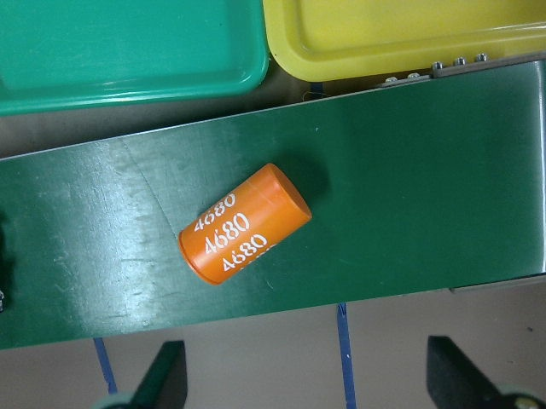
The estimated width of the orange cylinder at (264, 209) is 0.044 m.
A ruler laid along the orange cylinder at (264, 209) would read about 0.085 m.
